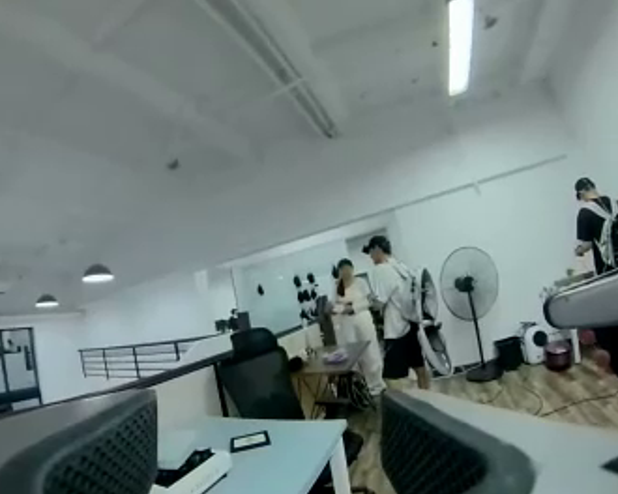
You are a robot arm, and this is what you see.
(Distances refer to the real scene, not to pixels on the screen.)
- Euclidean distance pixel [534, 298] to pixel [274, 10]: 4.0 meters
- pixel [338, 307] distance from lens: 3.4 meters
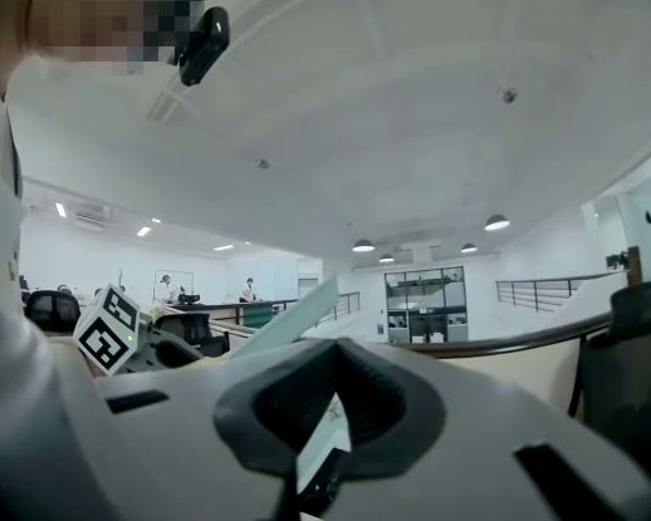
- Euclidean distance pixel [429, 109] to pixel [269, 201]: 3.4 meters
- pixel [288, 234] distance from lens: 4.5 meters
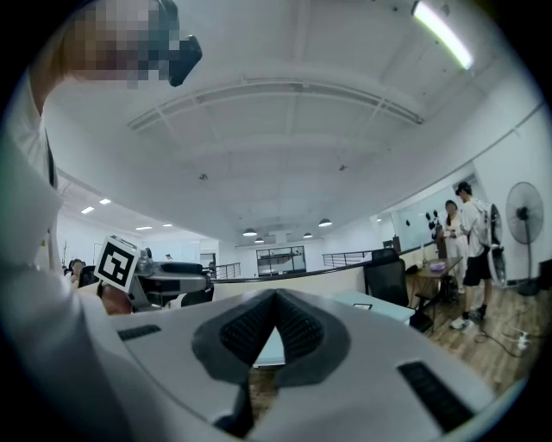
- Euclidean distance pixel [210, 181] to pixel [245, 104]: 2.6 meters
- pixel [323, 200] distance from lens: 5.6 meters
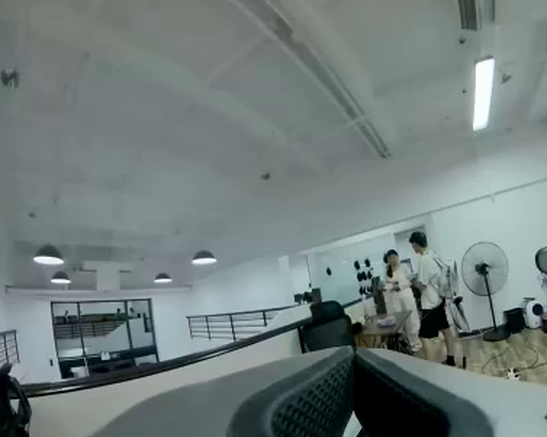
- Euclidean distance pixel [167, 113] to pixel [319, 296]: 4.2 meters
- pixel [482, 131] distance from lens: 2.5 meters
